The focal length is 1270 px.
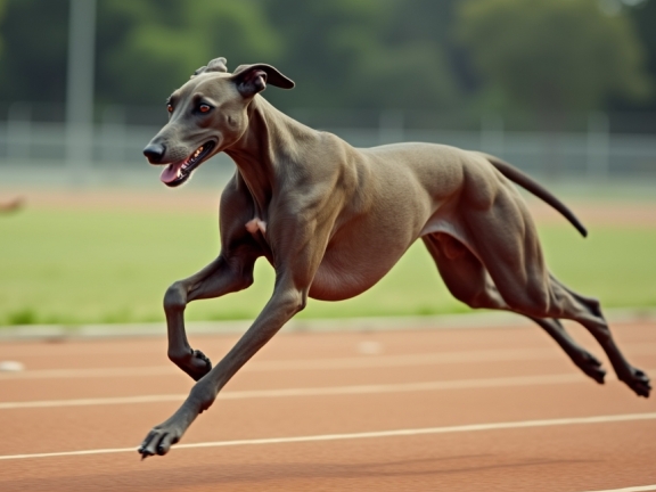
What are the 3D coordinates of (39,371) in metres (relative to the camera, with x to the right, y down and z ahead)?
(-2.27, 0.99, 9.94)

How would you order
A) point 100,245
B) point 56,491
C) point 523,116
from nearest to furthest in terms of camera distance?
1. point 56,491
2. point 100,245
3. point 523,116

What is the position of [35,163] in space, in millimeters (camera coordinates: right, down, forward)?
(-11184, -3161, 48248)

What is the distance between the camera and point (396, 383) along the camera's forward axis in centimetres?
999

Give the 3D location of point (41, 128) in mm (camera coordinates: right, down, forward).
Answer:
(-11656, -4797, 51281)

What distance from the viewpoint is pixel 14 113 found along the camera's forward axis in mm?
66603

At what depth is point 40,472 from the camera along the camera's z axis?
20.9 ft

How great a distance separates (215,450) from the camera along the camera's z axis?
715 centimetres

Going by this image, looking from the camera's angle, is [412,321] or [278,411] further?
[412,321]

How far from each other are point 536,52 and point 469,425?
63.3 m

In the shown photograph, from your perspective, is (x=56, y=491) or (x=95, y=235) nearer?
(x=56, y=491)

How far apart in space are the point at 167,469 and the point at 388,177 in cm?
197

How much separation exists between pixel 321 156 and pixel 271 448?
1773mm

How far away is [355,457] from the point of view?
23.3ft

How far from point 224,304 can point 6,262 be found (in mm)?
5586

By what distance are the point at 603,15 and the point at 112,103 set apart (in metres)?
28.5

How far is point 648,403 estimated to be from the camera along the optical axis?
366 inches

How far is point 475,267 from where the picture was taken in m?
7.85

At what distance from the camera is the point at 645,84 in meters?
71.9

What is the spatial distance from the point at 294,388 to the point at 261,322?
11.2ft

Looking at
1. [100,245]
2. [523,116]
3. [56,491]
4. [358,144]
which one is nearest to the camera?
[56,491]

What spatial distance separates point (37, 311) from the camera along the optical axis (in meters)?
13.4

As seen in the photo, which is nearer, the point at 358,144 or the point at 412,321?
the point at 412,321
